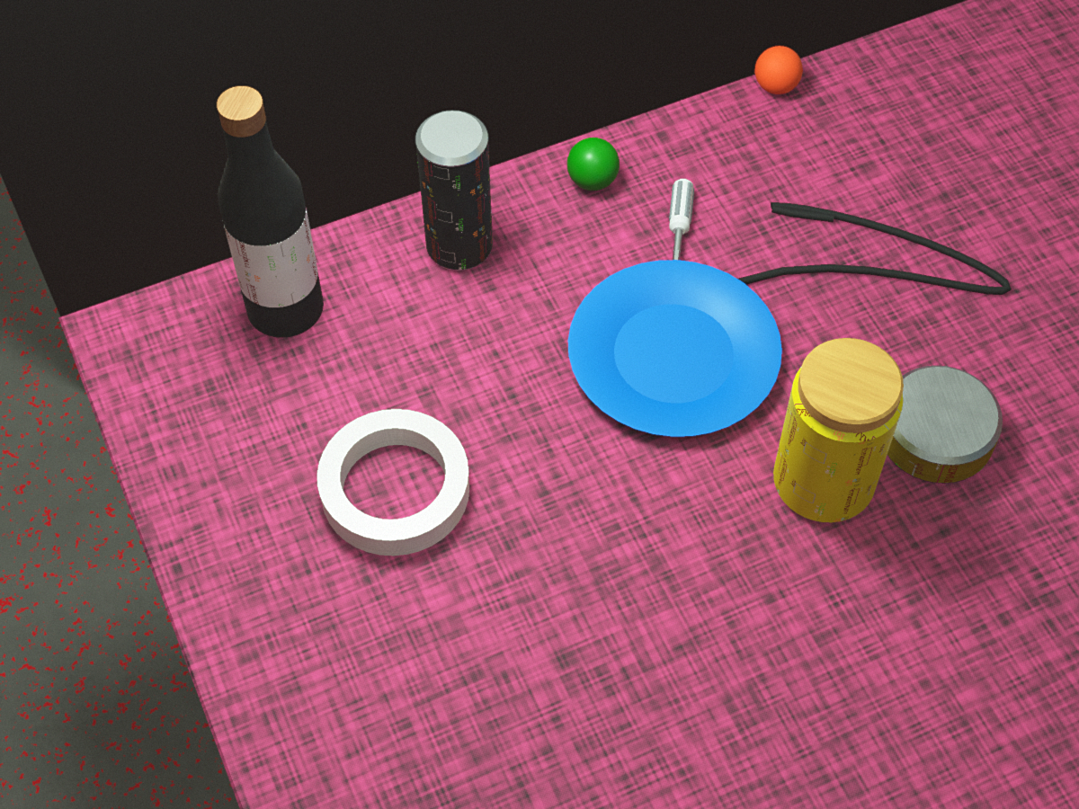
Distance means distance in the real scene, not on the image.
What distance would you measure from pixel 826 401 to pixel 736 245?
27.3 centimetres

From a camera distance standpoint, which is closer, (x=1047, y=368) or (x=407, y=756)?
(x=407, y=756)

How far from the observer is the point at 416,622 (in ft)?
3.853

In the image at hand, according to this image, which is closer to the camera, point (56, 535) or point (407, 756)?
point (407, 756)

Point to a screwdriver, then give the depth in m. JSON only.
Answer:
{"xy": [681, 212], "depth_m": 1.346}

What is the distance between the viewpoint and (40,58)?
5.123 feet

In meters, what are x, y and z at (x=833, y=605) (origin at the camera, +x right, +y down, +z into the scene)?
(0.205, 0.140, 1.180)

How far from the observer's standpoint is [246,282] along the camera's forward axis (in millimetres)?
1253

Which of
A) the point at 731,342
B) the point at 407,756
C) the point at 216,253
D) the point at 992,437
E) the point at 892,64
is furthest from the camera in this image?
the point at 216,253

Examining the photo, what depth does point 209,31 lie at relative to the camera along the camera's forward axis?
5.323 feet

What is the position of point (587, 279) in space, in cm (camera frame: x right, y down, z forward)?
(3.8, -9.9, 133.2)

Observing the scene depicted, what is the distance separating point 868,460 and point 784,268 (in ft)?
0.784

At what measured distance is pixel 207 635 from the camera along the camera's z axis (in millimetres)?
1170

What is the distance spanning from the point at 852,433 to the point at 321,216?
94.5 cm

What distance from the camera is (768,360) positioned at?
1.274 m

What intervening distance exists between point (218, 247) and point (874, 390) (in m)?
0.972

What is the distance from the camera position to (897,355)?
1292mm

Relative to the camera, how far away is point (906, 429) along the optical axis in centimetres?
121.6
